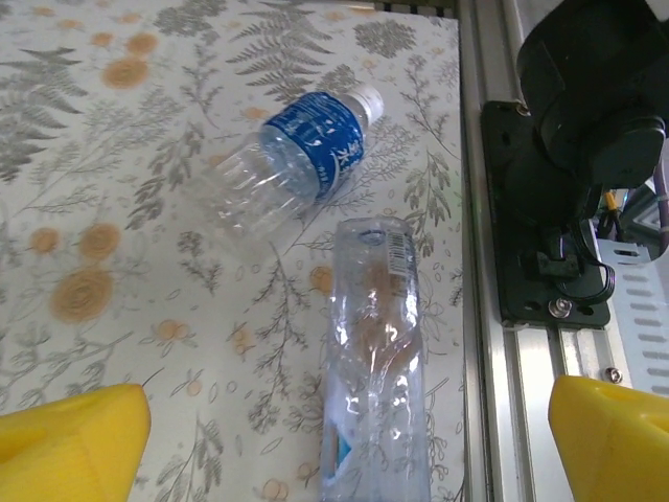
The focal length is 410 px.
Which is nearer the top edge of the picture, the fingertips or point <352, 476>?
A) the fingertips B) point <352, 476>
A
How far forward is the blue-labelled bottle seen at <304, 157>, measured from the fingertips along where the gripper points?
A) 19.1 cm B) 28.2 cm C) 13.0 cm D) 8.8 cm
A
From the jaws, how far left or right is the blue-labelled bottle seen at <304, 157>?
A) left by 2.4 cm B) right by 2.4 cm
A
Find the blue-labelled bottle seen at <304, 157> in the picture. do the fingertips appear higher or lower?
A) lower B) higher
A
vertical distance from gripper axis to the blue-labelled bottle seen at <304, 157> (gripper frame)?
Up by 1.2 cm.
